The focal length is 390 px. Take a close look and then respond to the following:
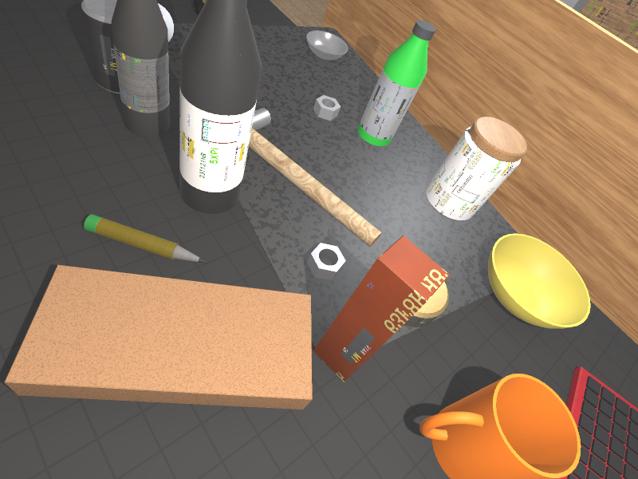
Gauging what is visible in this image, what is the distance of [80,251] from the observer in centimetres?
42.0

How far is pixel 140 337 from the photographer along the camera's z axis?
0.349 meters

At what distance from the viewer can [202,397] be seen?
0.347 m

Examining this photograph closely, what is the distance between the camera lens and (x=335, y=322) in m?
0.367

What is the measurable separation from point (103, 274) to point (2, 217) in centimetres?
15.0

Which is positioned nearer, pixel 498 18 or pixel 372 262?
pixel 372 262

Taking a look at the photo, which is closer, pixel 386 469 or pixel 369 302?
pixel 369 302

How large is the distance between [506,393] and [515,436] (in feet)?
0.172

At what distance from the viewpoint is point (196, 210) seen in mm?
492

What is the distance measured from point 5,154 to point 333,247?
0.406 m

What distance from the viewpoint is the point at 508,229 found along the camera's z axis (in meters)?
0.642

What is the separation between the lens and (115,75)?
554 mm

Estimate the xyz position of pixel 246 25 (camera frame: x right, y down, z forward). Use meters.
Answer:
(-0.063, -0.186, 0.343)

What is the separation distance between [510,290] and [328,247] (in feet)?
0.893

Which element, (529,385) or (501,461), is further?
(529,385)

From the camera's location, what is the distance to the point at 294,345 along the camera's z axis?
38.4 cm

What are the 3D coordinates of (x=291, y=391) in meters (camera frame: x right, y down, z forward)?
(-0.025, 0.138, 0.357)
